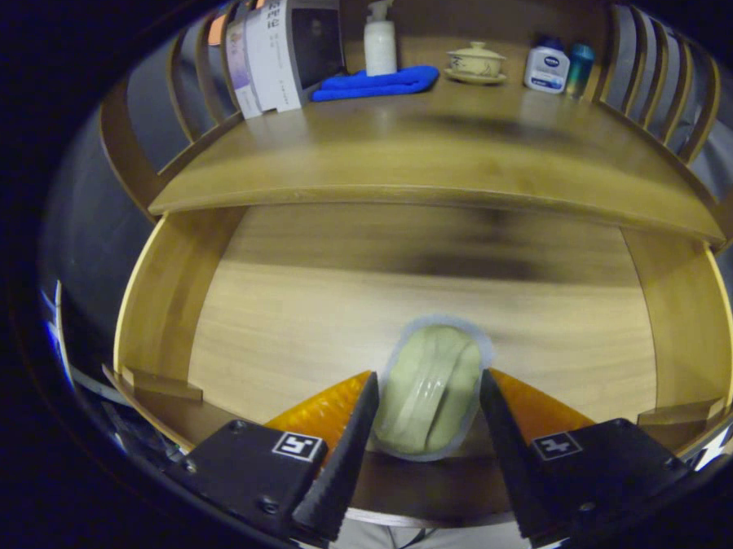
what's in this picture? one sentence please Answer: a gripper is reaching into an open wooden drawer around a pale green, rounded item with a clear edge, and a few bottles, a lidded pot, a box and a blue cloth sit on the surface above.
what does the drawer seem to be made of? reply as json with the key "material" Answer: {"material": "wood"}
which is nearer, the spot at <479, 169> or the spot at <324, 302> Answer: The spot at <479, 169>
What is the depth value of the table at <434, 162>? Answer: ~13.0cm
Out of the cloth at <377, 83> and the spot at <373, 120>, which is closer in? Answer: The spot at <373, 120>
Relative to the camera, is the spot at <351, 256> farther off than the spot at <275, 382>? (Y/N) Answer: Y
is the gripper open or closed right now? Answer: open, with its fingers on either side of an item
